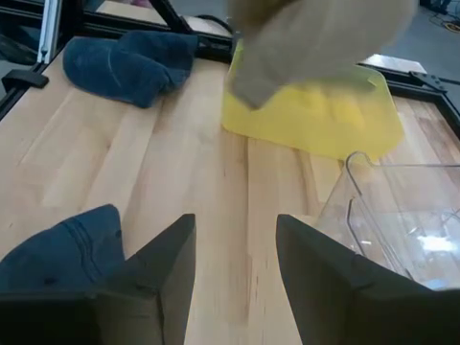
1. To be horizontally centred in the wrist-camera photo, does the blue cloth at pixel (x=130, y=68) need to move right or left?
Right.
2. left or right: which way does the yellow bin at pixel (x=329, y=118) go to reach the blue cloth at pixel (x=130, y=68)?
Left.
